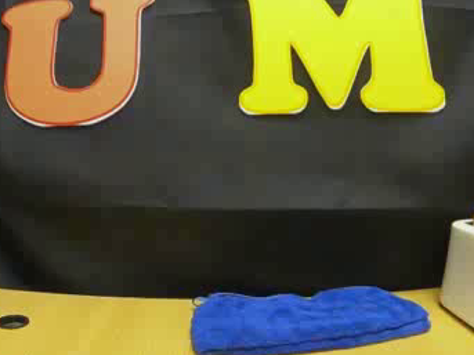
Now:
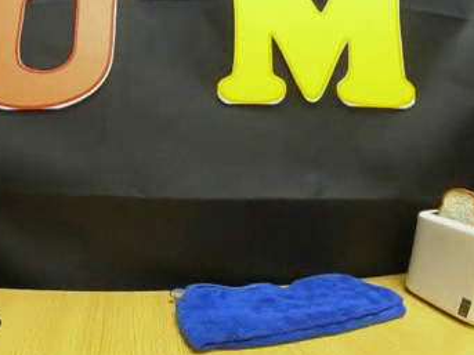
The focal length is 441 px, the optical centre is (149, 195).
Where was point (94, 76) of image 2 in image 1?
[122, 92]
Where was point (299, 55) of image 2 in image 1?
[319, 62]
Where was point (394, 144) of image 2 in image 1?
[425, 149]
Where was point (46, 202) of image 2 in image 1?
[81, 212]
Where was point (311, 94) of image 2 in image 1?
[334, 101]
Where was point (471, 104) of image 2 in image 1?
out of view
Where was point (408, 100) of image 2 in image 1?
[437, 102]
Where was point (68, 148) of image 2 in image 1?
[101, 162]
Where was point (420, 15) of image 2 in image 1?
[447, 12]
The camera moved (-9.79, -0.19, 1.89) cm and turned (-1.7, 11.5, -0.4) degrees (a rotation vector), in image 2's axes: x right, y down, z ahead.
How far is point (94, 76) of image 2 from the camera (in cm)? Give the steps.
Match in image 1: (122, 92)
Lens distortion: too large to triangulate
Depth by eye ≈ 68.2 cm
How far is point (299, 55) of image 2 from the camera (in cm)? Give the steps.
Match in image 1: (319, 62)
Lens distortion: too large to triangulate
Depth by eye ≈ 64.7 cm
